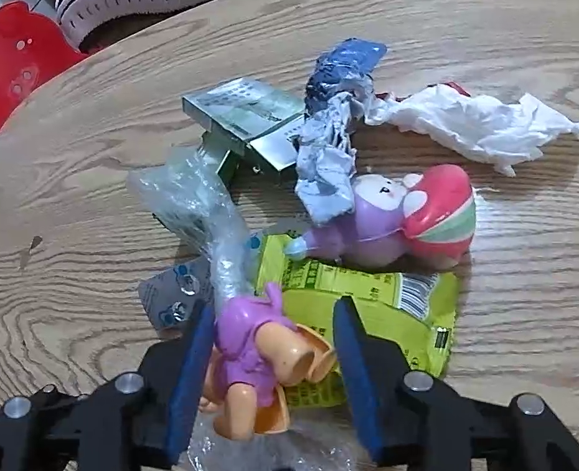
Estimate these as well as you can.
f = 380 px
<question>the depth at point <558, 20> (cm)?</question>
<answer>19.5</answer>
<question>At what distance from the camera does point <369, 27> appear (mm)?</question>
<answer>254</answer>
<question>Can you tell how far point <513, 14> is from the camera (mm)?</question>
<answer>212</answer>
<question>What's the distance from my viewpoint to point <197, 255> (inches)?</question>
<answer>8.9</answer>
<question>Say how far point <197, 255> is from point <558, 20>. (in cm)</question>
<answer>30.7</answer>
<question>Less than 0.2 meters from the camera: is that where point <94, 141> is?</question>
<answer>No.</answer>
